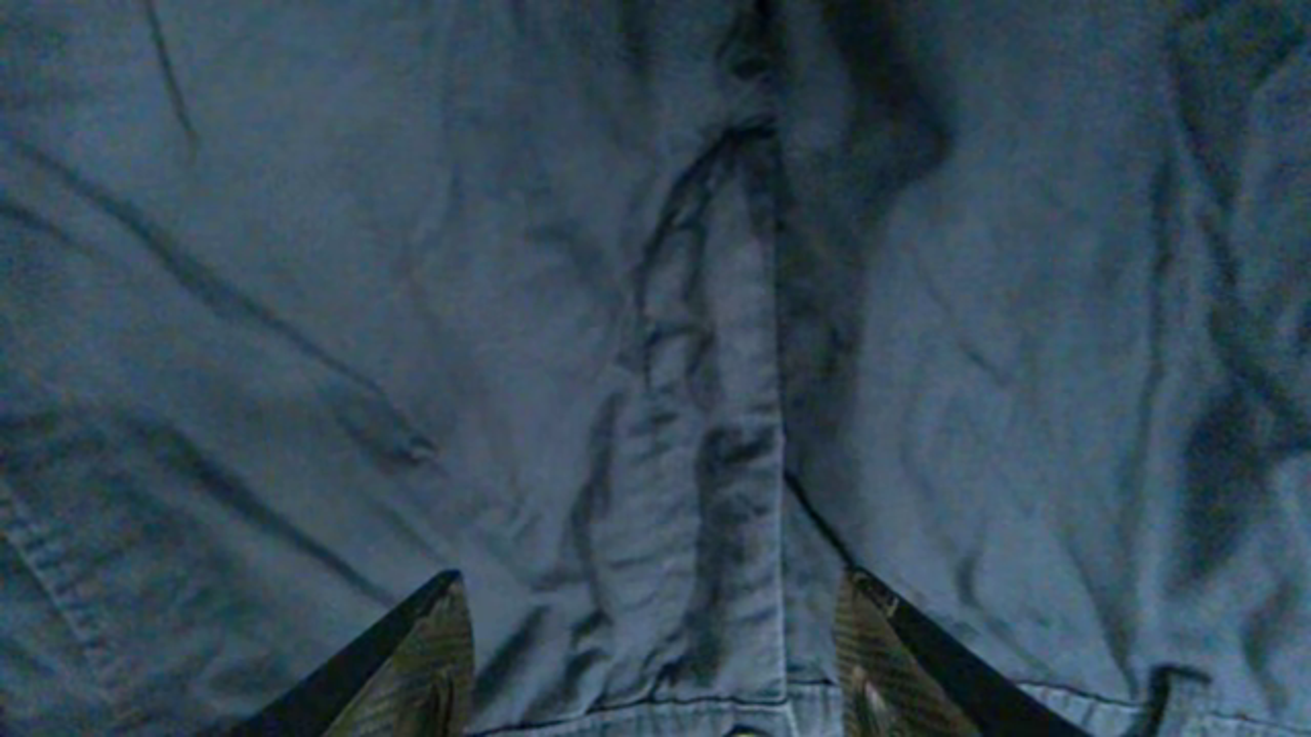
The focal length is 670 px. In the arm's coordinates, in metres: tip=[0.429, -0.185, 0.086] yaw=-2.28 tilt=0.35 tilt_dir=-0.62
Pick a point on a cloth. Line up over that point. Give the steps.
Cloth: at (494, 275)
Where the gripper would land: (667, 451)
Error right in the image ~ -0.048 m
Error up in the image ~ 0.050 m
Image right, in the arm's axes = (cos(yaw), sin(yaw)) = (cos(-2.28), sin(-2.28)) = (-0.651, -0.759)
Image up, in the arm's axes = (-sin(yaw), cos(yaw)) = (0.759, -0.651)
Move = error right * image right + error up * image up = -0.048 * (-0.651, -0.759) + 0.050 * (0.759, -0.651) = (0.069, 0.004) m
New position = tip + move = (0.429, -0.185) + (0.069, 0.004) = (0.498, -0.181) m
Distance to move = sqrt(0.069**2 + 0.004**2) = 0.069 m
Lined up already (within 0.02 m)? 0.069 >= 0.02, so no
